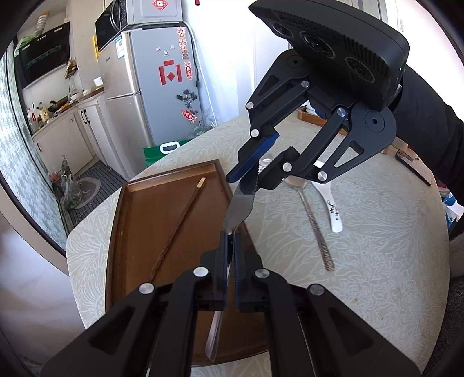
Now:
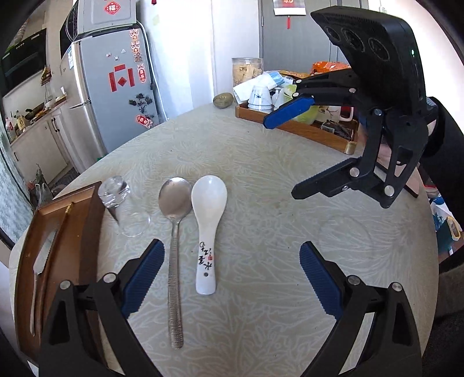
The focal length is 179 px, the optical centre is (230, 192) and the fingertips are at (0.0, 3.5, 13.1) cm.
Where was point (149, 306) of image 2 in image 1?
[304, 247]
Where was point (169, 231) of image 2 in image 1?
[298, 197]
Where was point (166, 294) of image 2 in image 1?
[313, 236]
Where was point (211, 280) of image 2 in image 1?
[340, 222]
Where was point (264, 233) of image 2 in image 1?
[353, 198]
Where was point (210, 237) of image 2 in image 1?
[331, 197]
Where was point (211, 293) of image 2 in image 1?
[340, 231]
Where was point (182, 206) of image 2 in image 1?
[302, 180]
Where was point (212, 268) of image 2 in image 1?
[338, 215]
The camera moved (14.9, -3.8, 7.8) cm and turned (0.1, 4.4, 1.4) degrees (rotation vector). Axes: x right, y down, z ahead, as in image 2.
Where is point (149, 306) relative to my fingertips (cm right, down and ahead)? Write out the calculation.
Same point in image 1: (304, 247)
Lens distortion: too large to triangulate
Depth by eye ≈ 12.4 cm
Right of the camera ≈ -7.3 cm
Down from the camera ≈ 10.3 cm
Offset = (right, down, depth) - fingertips = (-7.3, 10.3, 12.4) - (0.0, 3.5, 13.1) = (-7.3, 6.8, -0.7) cm
Between the fingers? no
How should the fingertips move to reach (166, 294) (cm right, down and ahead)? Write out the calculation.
Same point in image 1: (313, 236)
Lens distortion: too large to triangulate
Depth by eye ≈ 13.4 cm
Right of the camera ≈ -5.8 cm
Down from the camera ≈ 9.2 cm
Offset = (right, down, depth) - fingertips = (-5.8, 9.2, 13.4) - (0.0, 3.5, 13.1) = (-5.8, 5.7, 0.3) cm
Between the fingers? no
